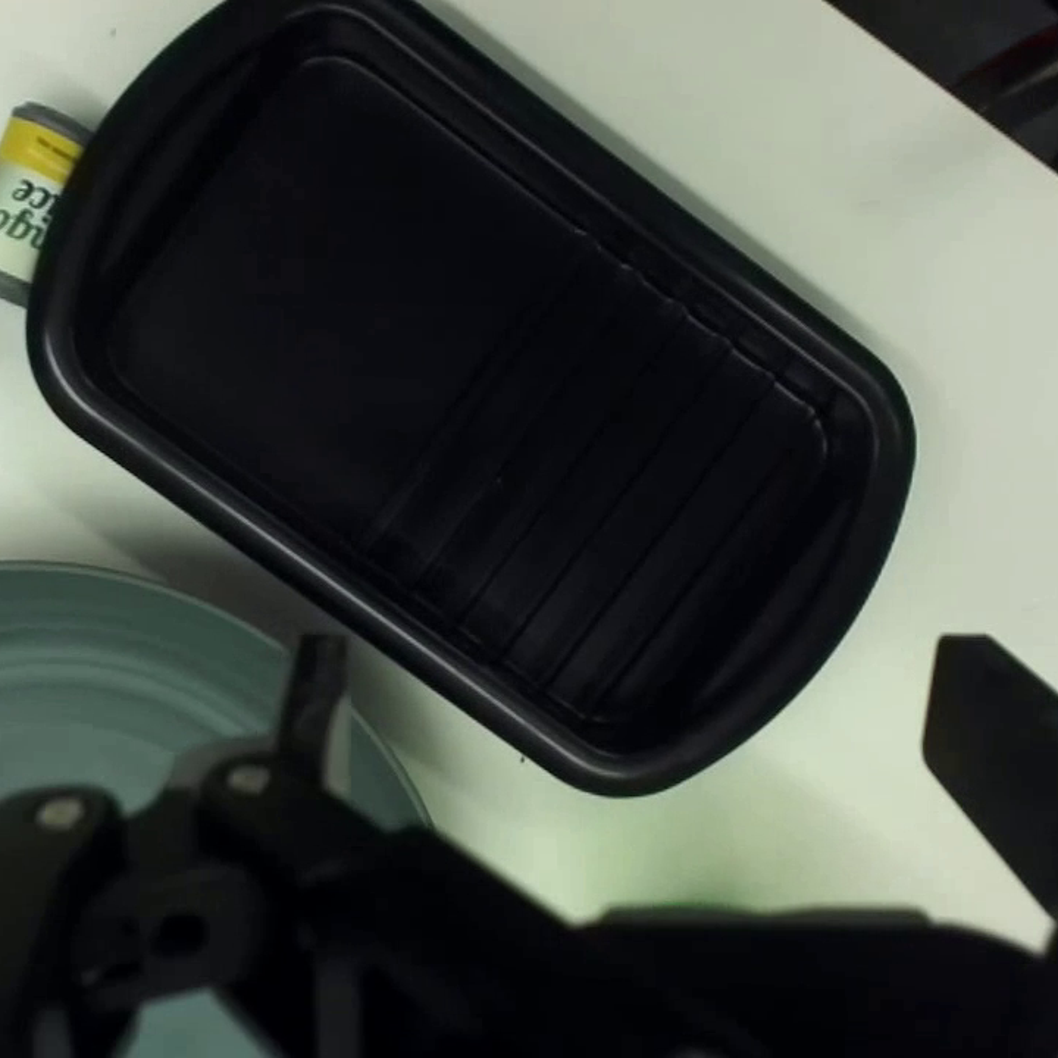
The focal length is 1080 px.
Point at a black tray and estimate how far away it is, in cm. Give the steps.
Position in the image: (404, 340)
Edges: (106, 117), (835, 641)
Span in pixels = sqrt((835 - 106)^2 + (641 - 117)^2) = 898 px
Real span ≈ 26.1 cm
Depth = focal length * real span / span in pixels = 1080 * 26.1 / 898 = 31.4 cm
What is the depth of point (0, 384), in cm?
33.9
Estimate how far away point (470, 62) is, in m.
0.310
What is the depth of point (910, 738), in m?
0.349
